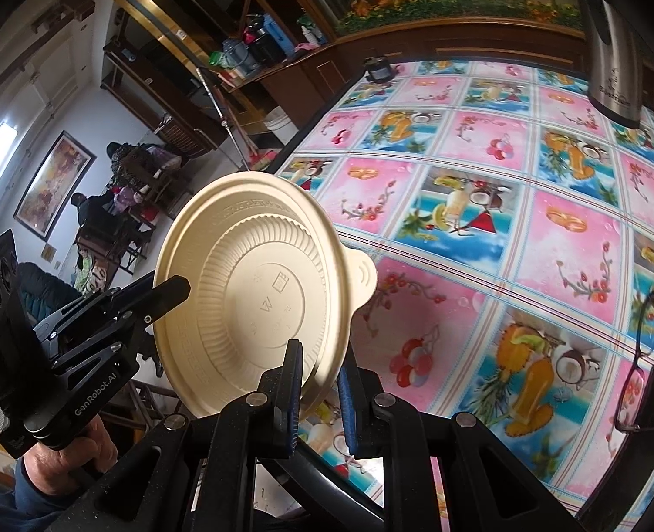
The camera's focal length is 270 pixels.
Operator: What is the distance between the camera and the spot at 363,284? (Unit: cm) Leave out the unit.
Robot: 9.9
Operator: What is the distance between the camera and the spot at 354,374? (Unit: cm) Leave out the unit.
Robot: 9.2
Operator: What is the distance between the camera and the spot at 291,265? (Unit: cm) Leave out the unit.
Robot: 16.1
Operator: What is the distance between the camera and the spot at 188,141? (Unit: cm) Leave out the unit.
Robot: 341.0
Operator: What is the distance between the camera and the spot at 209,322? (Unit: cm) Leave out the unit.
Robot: 17.7
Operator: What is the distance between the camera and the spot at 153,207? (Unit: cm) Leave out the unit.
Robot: 306.3
